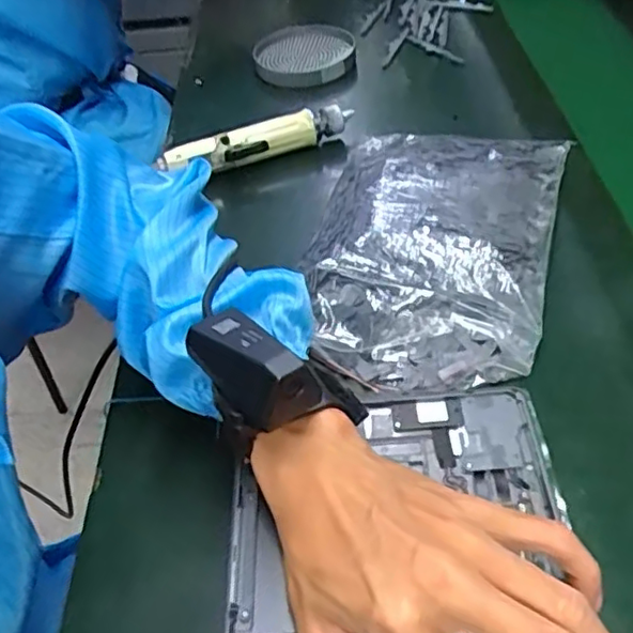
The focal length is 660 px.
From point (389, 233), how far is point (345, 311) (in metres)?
0.074

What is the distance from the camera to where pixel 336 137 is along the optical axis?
64.3cm

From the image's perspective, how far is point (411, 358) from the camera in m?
0.443

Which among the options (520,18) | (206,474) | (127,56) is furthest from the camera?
(127,56)

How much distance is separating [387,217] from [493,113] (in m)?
0.230

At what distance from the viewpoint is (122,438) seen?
1.411 feet

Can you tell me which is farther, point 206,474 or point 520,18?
point 520,18

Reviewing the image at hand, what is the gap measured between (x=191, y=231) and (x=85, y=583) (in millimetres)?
205

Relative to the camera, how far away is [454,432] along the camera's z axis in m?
0.372

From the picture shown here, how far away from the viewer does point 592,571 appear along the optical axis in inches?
11.31

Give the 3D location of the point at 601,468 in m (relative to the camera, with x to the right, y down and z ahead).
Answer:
(0.163, 0.087, 0.376)

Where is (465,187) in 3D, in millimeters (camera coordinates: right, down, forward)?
(117, -101, 515)

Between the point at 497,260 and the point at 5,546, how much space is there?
13.90 inches

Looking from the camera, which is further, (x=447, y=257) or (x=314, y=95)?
(x=314, y=95)

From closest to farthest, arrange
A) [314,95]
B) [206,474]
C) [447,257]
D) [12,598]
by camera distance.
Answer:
[12,598]
[206,474]
[447,257]
[314,95]

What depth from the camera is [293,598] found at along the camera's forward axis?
0.298m

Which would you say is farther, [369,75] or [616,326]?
[369,75]

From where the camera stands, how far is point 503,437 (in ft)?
1.207

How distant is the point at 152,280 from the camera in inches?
13.98

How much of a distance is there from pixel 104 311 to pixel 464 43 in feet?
1.899

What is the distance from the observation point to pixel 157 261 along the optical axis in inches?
14.20

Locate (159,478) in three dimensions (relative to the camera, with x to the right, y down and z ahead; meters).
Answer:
(-0.101, 0.104, 0.422)
